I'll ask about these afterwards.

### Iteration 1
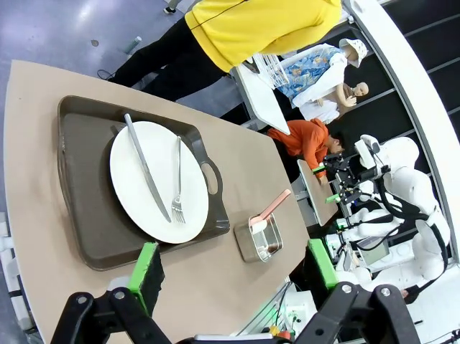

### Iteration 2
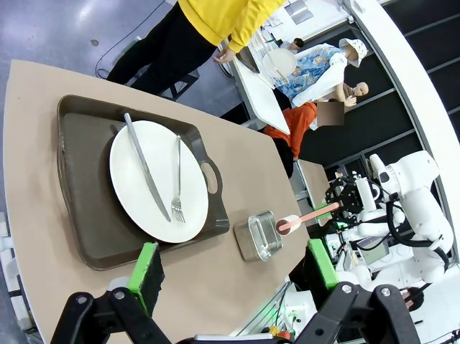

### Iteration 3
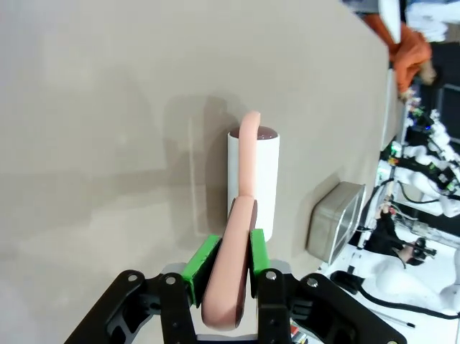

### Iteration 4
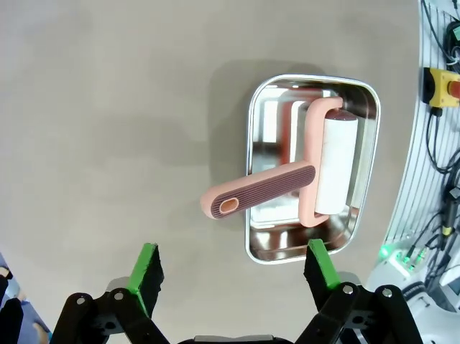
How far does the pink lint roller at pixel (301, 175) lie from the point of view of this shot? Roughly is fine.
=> 9 inches
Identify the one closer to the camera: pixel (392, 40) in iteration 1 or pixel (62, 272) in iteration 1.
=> pixel (62, 272) in iteration 1
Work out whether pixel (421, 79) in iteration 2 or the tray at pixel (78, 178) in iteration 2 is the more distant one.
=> pixel (421, 79) in iteration 2
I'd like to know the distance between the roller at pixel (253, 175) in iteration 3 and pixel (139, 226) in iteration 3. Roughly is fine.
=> 4 inches
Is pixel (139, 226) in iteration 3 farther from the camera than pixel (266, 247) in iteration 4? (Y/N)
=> N
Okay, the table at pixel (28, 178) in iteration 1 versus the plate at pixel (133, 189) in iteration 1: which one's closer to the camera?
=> the table
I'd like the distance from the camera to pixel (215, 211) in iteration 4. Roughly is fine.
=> 7 inches
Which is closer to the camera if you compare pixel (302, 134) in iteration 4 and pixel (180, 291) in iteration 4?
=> pixel (302, 134) in iteration 4
